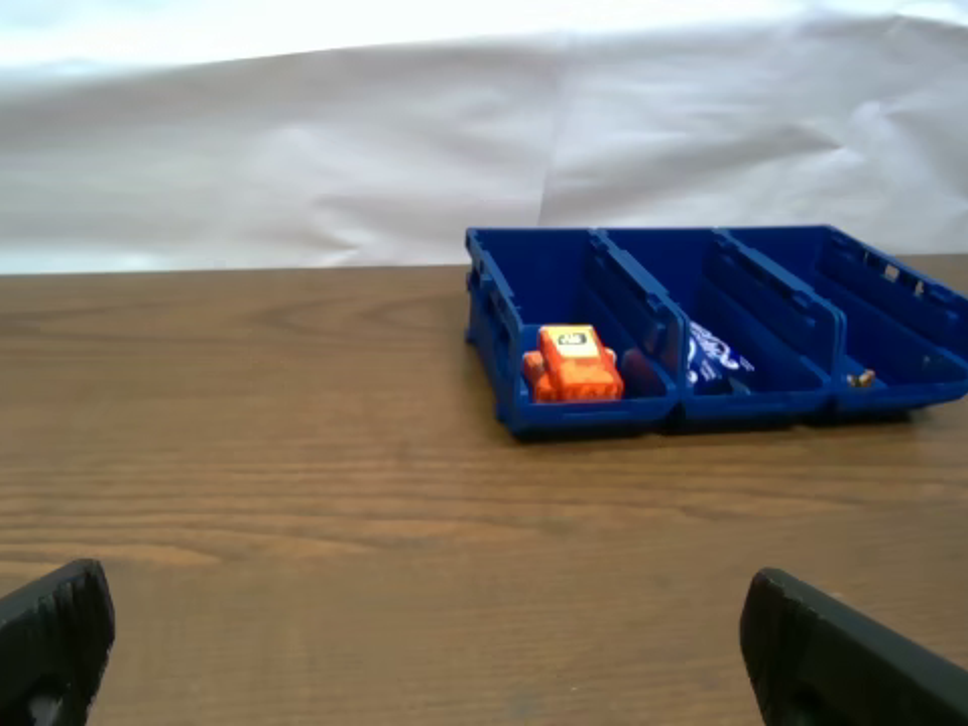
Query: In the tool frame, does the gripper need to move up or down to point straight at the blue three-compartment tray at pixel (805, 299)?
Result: down
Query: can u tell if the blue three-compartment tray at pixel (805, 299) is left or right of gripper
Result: right
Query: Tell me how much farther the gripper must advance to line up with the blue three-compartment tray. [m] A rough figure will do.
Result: 0.32
